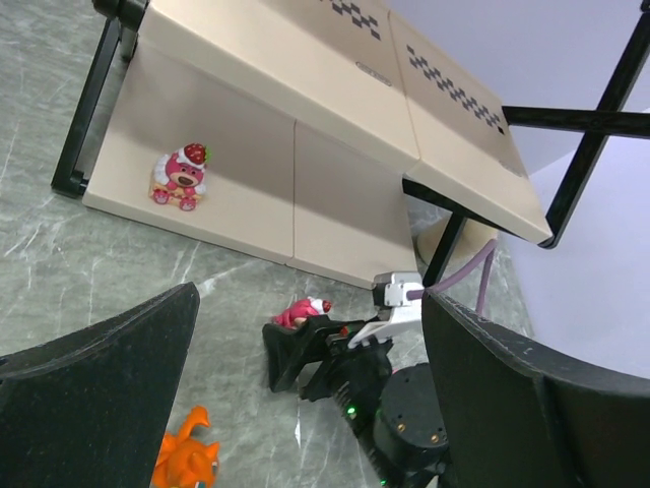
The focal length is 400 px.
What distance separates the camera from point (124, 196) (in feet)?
1.266

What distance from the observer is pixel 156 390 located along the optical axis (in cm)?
11.4

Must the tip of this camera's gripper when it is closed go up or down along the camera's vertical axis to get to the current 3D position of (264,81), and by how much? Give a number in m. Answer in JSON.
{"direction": "up", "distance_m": 0.131}

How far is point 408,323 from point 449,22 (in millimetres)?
549

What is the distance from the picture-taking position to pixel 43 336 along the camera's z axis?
0.322m

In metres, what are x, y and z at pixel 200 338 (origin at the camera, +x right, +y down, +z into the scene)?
(-0.124, 0.092, 0.401)

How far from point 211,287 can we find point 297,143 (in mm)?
261

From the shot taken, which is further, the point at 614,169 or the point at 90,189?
the point at 614,169

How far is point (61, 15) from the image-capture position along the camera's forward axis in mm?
464

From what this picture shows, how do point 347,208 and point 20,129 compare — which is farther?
point 347,208

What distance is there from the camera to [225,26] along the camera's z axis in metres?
0.263

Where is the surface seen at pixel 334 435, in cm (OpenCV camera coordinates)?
(1.2, 21.2, 44.4)

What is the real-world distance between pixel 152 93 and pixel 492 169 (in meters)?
0.401

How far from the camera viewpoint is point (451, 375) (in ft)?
0.365

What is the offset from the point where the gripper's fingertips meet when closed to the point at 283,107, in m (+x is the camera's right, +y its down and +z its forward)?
(-0.023, -0.119, 0.140)

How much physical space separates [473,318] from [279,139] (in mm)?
498

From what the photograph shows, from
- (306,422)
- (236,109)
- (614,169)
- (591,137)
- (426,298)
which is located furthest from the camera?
(614,169)

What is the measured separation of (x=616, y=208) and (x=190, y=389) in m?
0.870

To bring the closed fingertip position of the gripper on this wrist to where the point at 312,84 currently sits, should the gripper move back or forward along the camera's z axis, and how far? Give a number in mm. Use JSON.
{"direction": "forward", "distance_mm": 146}

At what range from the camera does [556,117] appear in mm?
503

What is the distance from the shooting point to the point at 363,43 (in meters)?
0.385

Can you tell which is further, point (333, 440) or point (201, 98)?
point (201, 98)

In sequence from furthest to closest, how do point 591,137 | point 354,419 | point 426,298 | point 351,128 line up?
1. point 591,137
2. point 354,419
3. point 351,128
4. point 426,298

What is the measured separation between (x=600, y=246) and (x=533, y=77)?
370 mm

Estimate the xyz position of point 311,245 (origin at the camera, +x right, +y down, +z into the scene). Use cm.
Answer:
(-1.6, -0.1, 51.1)

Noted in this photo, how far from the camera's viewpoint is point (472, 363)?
96 mm

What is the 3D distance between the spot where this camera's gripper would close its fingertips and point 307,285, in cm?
36.7
